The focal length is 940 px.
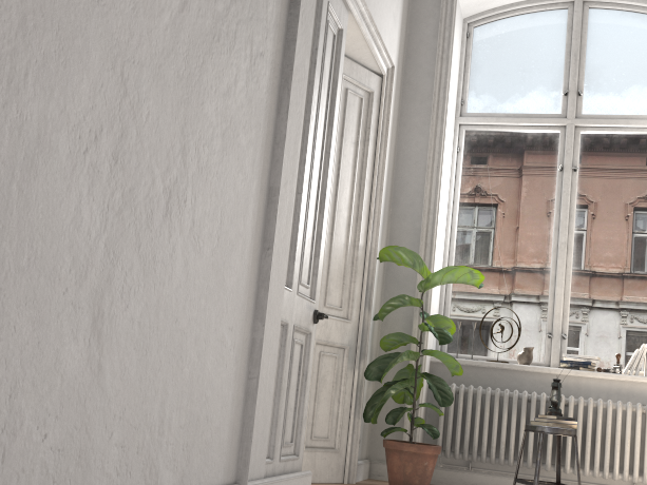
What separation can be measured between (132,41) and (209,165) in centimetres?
77

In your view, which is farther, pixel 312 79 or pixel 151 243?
pixel 312 79

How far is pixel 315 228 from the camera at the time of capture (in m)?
5.20

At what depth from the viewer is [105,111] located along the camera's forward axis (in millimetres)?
2688

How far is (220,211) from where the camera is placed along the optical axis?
365 centimetres

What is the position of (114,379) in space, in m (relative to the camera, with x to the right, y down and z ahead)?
(-0.64, 0.42, 2.84)

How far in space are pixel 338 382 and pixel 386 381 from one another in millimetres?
858

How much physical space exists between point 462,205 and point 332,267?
1.82 metres

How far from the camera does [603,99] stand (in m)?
7.48

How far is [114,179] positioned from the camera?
2.77m

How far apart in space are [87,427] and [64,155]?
805 mm

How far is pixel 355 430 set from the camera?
248 inches

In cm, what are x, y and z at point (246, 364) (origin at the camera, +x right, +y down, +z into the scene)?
(-34, 53, 407)

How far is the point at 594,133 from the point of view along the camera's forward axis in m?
7.45

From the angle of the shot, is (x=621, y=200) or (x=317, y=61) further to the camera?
(x=621, y=200)

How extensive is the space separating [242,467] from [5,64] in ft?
7.73

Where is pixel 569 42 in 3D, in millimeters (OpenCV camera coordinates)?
(1939, -1584, 7607)

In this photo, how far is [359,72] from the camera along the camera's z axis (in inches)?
253

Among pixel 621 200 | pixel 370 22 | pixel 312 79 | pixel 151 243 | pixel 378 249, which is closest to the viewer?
pixel 151 243

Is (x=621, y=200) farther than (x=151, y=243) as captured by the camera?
Yes

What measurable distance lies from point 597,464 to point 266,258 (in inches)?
140

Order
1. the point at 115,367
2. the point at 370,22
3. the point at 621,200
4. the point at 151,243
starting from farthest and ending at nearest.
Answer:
the point at 621,200, the point at 370,22, the point at 151,243, the point at 115,367

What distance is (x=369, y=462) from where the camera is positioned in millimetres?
6830
